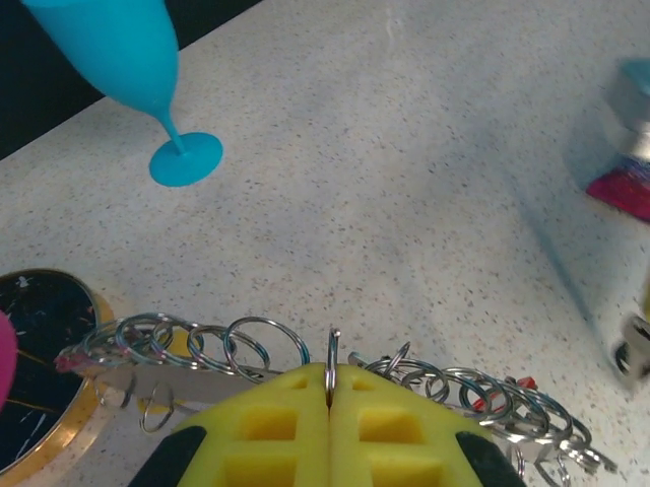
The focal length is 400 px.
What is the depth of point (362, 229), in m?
0.32
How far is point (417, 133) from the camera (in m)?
0.38
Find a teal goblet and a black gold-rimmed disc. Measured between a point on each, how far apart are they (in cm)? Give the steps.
Teal goblet: at (142, 71), depth ≈ 28.7 cm
Black gold-rimmed disc: at (36, 345), depth ≈ 27.2 cm
Difference across the image ≈ 20.8 cm
Depth difference = 28.7 − 27.2 = 1.5 cm
Total distance = √(difference across the image² + depth difference²) = √(20.8² + 1.5²) = 20.9 cm
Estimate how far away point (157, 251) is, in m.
0.33
